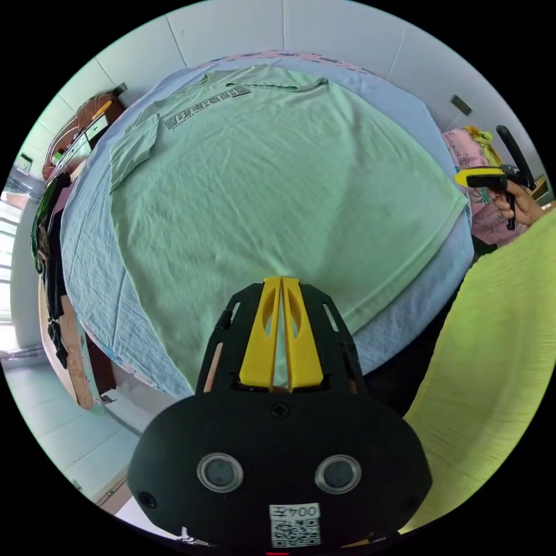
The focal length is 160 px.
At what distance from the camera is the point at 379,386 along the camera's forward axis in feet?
0.657

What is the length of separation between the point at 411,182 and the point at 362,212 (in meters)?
0.153

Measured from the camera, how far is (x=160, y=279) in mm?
211

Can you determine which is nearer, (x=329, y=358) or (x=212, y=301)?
(x=329, y=358)

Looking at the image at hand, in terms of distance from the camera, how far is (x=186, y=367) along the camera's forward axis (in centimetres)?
19.6

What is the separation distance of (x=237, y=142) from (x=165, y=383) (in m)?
0.437

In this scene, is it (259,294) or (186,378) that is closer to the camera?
(259,294)

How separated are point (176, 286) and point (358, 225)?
27.6 cm

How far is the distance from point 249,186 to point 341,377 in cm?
25.2

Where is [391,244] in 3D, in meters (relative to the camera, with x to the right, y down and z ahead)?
(0.167, -0.058, 0.206)

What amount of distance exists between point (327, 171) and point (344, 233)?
10.7cm

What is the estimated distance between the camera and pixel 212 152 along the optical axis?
0.225 m

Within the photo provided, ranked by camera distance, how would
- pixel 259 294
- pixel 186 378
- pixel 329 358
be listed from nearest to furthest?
pixel 329 358, pixel 259 294, pixel 186 378

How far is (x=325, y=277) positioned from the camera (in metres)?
0.206

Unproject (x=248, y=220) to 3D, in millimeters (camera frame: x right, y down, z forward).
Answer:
(-43, -86, 213)

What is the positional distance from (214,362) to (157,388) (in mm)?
287

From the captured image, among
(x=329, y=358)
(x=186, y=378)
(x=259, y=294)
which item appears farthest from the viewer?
(x=186, y=378)

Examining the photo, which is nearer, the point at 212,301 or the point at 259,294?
the point at 259,294

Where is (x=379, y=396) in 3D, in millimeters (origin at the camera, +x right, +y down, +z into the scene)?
(161, 182, 195)

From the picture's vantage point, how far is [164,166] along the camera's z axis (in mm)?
227

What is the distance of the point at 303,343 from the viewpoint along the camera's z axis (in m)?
0.075

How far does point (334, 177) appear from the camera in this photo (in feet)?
0.705

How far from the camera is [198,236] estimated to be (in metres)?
0.214
